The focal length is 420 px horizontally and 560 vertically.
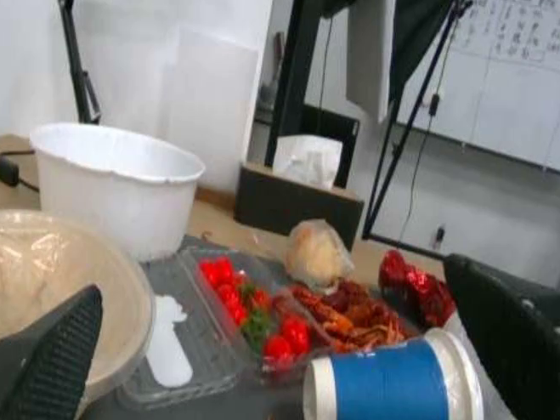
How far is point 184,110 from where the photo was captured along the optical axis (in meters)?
0.768

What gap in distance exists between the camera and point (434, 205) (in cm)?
303.8

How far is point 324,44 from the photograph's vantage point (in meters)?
2.710

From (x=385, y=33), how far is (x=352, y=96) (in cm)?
36.8

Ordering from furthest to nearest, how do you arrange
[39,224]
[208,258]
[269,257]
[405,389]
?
1. [269,257]
2. [208,258]
3. [39,224]
4. [405,389]

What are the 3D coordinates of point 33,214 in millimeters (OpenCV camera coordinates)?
(-218, 3, 347)

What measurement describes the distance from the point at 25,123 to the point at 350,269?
0.669 m

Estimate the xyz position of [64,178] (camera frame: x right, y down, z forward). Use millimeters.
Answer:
(-233, -26, 431)

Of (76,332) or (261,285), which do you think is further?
(261,285)

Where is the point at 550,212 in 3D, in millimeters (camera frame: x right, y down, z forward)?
(1869, 25, 3084)

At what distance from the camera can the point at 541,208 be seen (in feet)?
10.095

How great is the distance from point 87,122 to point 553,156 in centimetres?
284.0

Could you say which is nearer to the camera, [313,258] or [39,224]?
[39,224]

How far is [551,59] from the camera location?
2593 mm

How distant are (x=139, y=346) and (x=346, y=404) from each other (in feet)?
0.486

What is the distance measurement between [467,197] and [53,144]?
2.978 m

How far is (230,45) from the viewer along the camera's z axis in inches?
28.99

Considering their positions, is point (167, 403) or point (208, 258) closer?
point (167, 403)

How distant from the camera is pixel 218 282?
0.456m

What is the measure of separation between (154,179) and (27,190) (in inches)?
10.65

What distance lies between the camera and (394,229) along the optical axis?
305.9cm

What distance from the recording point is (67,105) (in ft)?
2.590

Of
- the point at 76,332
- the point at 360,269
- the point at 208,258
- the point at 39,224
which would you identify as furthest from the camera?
the point at 360,269
